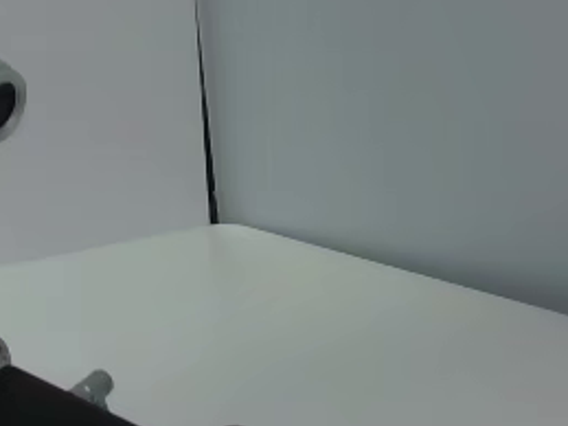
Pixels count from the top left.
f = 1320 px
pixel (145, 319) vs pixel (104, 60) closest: Pixel (145, 319)
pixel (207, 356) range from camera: 70.9cm
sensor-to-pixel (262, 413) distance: 62.0cm
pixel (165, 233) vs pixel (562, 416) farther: Pixel (165, 233)
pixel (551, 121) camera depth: 74.4cm
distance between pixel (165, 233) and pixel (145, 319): 22.7cm
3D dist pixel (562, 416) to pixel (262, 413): 13.4cm
